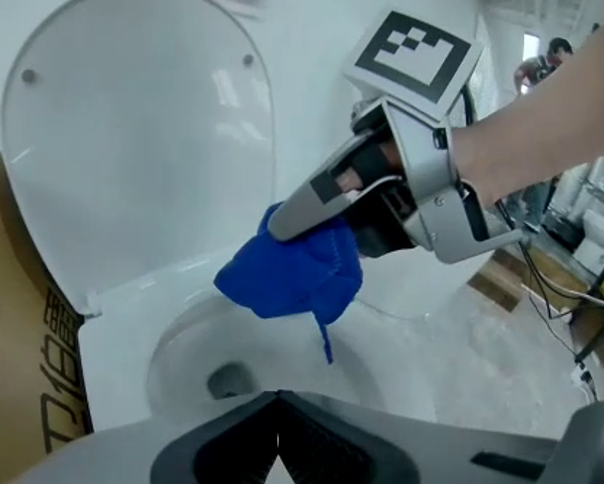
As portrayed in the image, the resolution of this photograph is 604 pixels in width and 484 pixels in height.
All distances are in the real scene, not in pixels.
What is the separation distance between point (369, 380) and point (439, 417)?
0.856ft

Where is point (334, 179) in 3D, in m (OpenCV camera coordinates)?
(0.022, -0.042, 0.148)

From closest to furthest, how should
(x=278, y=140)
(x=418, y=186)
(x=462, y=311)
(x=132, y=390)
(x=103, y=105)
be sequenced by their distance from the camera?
(x=418, y=186), (x=132, y=390), (x=103, y=105), (x=278, y=140), (x=462, y=311)

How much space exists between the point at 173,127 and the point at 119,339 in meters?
0.281

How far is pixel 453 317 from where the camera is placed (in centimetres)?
90.4

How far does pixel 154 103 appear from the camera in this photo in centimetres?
22.4

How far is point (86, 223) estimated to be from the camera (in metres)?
0.201

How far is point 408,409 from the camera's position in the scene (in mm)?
520

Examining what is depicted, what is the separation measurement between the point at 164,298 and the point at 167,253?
7.1cm

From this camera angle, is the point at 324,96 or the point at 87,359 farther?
the point at 324,96

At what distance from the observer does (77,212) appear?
0.625 feet

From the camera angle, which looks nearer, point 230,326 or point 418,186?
point 418,186

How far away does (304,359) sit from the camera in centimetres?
38.9

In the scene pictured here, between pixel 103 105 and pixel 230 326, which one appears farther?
pixel 230 326

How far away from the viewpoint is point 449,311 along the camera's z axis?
935 millimetres

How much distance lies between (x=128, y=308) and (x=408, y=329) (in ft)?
3.037

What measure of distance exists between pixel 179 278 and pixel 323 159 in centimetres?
76.3

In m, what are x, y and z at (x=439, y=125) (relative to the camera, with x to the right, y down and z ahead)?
(0.072, -0.063, 0.105)

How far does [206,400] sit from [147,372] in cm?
19.9

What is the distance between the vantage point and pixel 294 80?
65.2 cm

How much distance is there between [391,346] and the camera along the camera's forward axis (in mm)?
727

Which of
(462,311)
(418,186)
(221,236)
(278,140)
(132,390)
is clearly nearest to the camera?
(418,186)

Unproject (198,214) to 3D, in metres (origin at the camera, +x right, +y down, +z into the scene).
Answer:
(-0.156, -0.046, 0.314)
